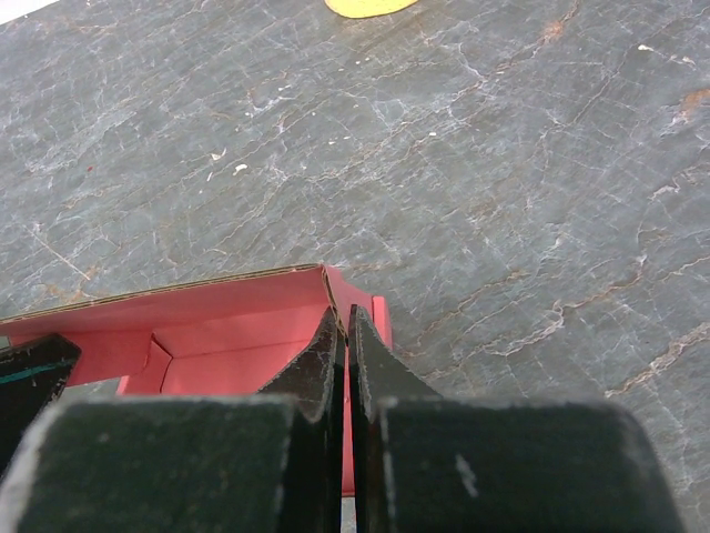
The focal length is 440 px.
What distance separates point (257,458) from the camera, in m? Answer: About 0.031 metres.
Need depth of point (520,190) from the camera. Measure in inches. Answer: About 9.4 inches.
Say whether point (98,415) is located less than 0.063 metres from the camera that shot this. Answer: Yes.
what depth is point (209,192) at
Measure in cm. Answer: About 29.1 centimetres.
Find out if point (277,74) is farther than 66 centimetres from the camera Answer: No.
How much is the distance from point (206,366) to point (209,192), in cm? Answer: About 12.4 centimetres.
